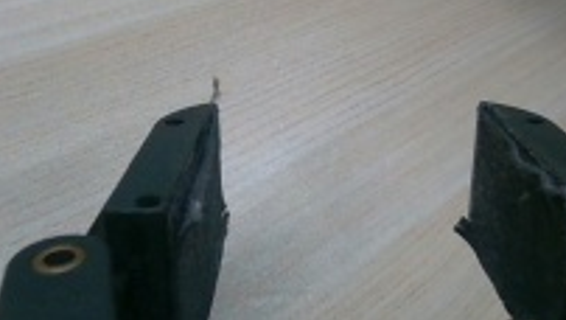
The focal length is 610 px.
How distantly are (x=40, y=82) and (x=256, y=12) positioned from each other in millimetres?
64

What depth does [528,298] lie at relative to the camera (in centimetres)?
8.4

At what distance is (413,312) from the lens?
0.451 feet

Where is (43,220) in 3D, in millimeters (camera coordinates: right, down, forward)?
(-46, 11, 120)

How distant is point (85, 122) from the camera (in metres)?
0.135

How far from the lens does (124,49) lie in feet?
0.490

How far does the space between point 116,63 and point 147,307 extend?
0.085 m

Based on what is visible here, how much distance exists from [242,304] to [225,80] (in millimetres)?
58

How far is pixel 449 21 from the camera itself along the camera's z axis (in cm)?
20.2

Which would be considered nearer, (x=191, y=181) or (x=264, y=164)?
(x=191, y=181)

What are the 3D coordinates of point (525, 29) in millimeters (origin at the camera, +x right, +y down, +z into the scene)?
(88, -47, 215)

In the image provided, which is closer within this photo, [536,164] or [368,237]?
[536,164]

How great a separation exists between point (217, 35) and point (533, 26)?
0.124 metres

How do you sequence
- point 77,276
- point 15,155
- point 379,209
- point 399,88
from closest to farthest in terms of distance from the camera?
1. point 77,276
2. point 15,155
3. point 379,209
4. point 399,88

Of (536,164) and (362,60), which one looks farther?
(362,60)

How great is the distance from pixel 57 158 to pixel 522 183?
0.092 m

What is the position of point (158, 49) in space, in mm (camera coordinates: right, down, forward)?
(-31, -28, 153)

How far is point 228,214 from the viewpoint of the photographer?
132mm

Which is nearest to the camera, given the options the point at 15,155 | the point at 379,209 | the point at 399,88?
the point at 15,155

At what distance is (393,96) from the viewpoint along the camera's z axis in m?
0.172

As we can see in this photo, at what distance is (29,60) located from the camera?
138 millimetres

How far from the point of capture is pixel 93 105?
0.138 meters
